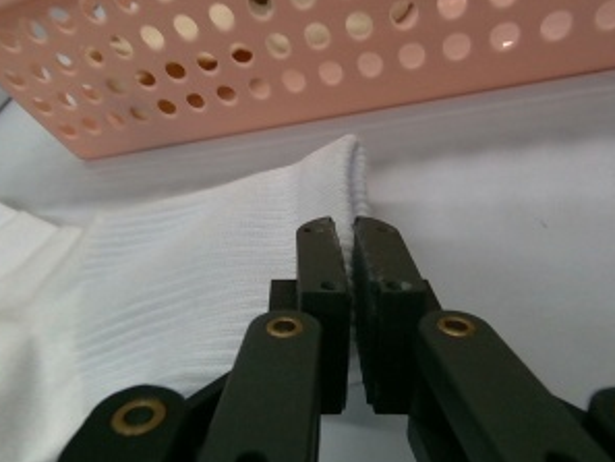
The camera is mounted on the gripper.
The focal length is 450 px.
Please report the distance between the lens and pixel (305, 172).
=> 163 mm.
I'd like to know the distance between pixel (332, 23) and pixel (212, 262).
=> 90 mm.
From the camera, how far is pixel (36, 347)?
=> 162 mm.
